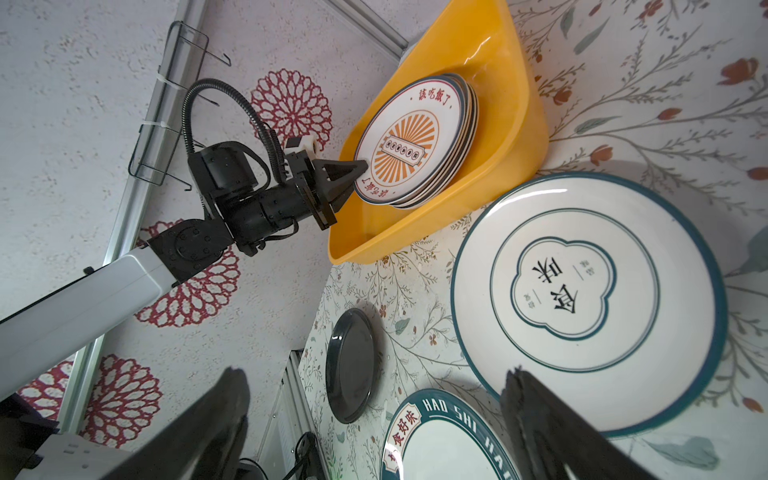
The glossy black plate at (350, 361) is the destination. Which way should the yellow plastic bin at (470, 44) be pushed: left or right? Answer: Left
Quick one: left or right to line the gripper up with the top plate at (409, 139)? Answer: Right
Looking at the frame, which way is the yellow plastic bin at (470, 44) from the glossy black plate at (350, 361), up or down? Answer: Up
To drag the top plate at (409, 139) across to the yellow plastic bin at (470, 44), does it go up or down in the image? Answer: Up
